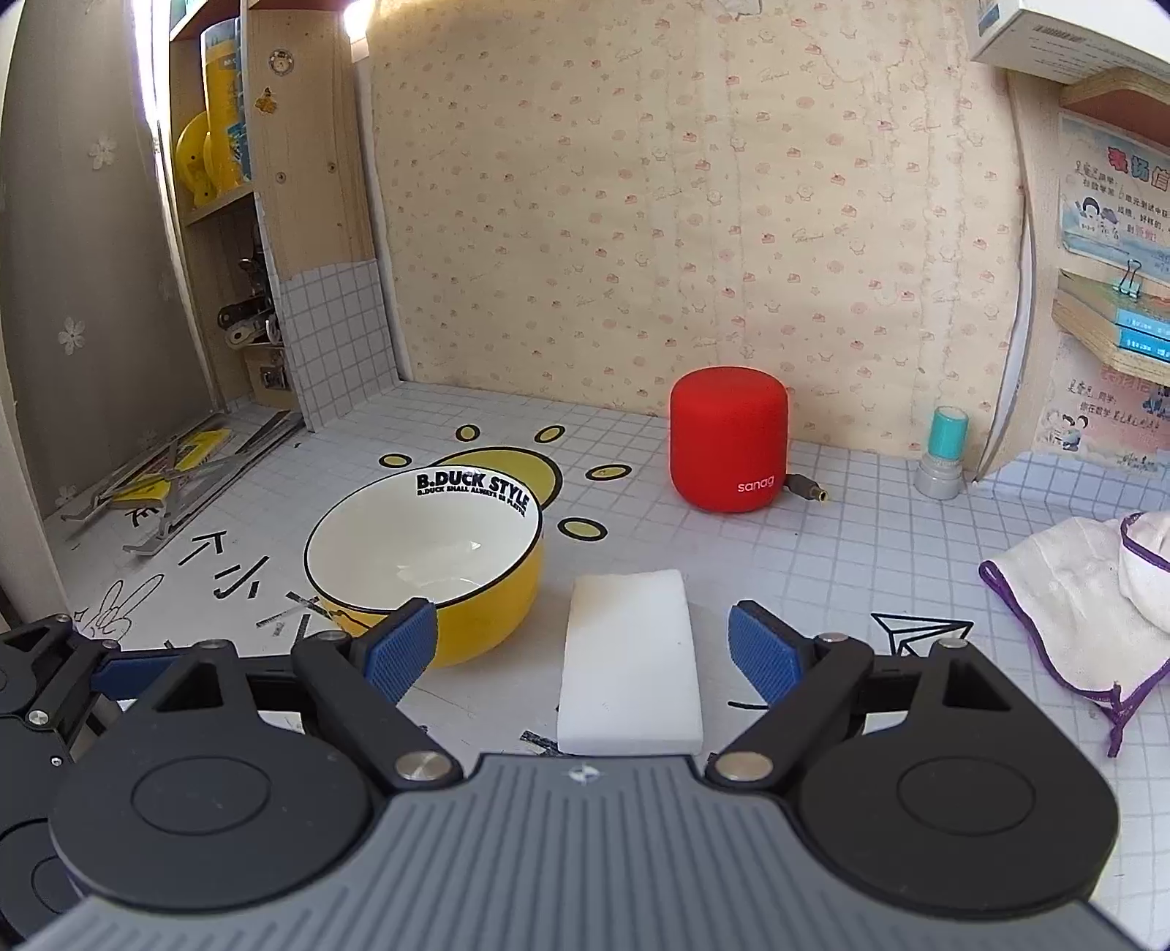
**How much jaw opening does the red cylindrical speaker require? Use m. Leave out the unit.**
0.075

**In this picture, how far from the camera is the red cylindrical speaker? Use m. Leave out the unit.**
0.314

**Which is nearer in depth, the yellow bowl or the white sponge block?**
white sponge block

